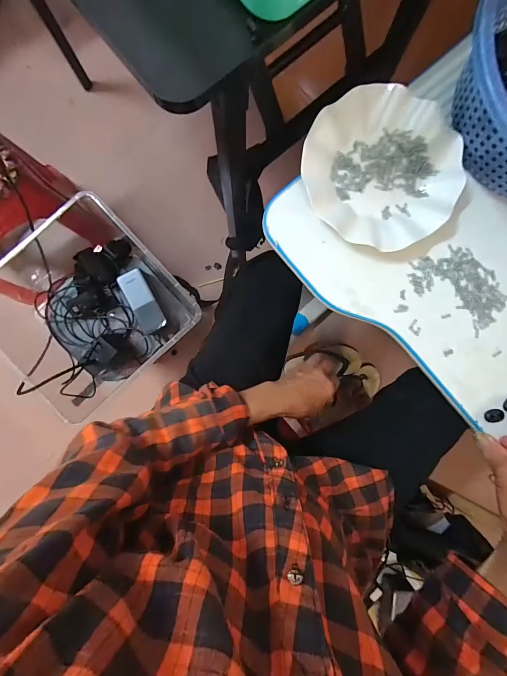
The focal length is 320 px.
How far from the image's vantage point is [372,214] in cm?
39.0

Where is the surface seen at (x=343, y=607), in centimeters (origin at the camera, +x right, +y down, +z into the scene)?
(7.2, 21.5, 25.6)

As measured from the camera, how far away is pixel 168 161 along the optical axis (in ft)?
3.75

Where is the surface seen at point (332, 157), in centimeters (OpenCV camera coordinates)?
(9.5, -21.7, 38.5)

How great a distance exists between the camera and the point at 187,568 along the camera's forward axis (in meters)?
0.21

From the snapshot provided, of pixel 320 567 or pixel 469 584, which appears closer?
pixel 320 567

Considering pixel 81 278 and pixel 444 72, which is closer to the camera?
pixel 444 72

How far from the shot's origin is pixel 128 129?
43.90 inches

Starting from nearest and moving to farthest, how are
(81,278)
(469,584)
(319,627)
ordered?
(319,627), (469,584), (81,278)

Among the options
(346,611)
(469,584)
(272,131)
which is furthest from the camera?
(272,131)

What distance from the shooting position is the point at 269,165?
54.9cm

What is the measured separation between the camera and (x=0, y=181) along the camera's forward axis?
596mm

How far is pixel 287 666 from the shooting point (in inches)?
7.68

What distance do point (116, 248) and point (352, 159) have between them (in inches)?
20.33

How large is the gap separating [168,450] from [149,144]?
45.26 inches

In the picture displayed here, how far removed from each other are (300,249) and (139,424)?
0.28 meters

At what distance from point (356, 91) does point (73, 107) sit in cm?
107.9

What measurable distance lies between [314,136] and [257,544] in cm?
42.9

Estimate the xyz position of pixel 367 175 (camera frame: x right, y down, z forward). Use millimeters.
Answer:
(139, -197, 390)

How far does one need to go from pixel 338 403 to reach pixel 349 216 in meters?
0.76

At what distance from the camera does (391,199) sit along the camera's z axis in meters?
0.39

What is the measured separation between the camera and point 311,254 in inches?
15.68

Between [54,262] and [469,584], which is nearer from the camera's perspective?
[469,584]
